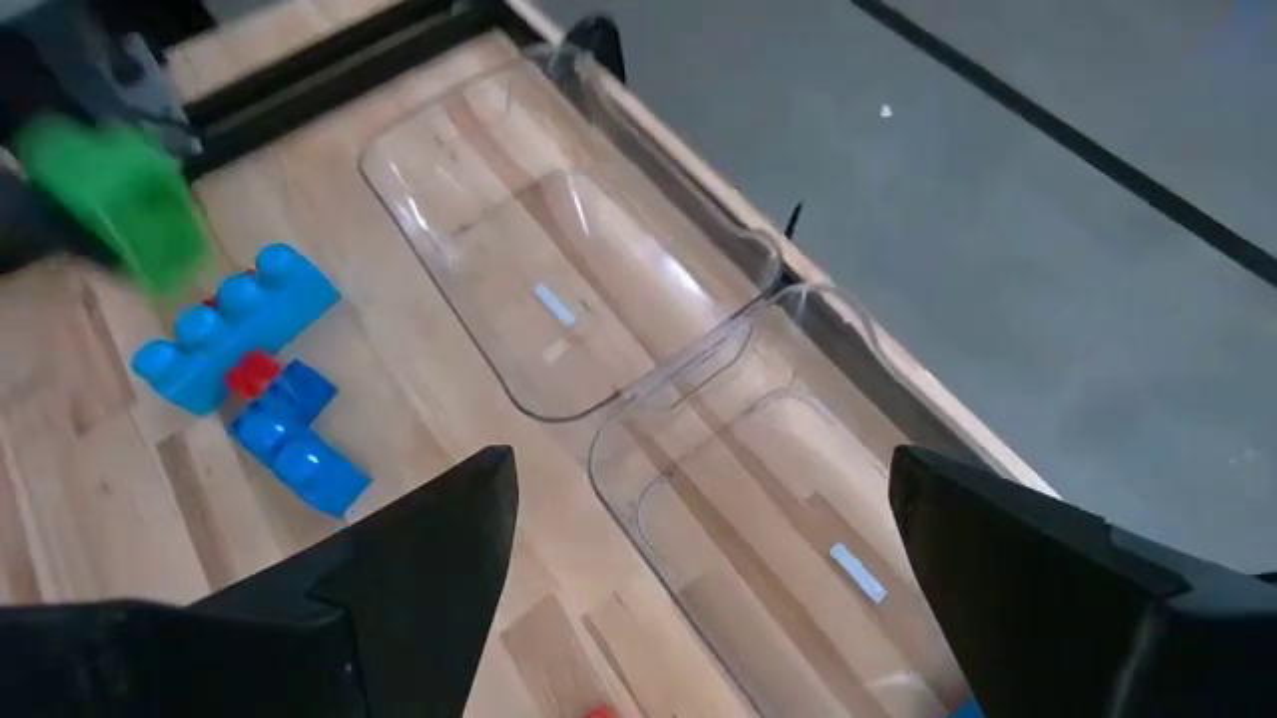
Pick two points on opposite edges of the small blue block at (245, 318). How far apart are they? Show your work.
True size: about 12.7 cm
Endpoints: (160, 394), (310, 262)
Size in the image = sqrt((310 - 160)^2 + (394 - 262)^2) = 200 px
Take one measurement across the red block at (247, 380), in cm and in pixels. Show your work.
True size: about 3.3 cm
Endpoints: (235, 394), (270, 356)
Size in the image = sqrt((270 - 235)^2 + (394 - 356)^2) = 52 px
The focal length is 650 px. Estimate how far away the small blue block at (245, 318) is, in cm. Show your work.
Depth = focal length * true size / size in the image = 650 * 12.7 / 200 = 41.3 cm
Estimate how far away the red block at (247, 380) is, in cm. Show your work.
Depth = focal length * true size / size in the image = 650 * 3.3 / 52 = 41.2 cm
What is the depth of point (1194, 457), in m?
1.28
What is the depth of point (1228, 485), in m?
1.25
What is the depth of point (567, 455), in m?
0.43
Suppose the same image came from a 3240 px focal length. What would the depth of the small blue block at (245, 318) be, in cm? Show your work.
Depth = focal length * true size / size in the image = 3240 * 12.7 / 200 = 205.7 cm
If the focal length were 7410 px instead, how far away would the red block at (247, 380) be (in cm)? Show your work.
Depth = focal length * true size / size in the image = 7410 * 3.3 / 52 = 470.2 cm
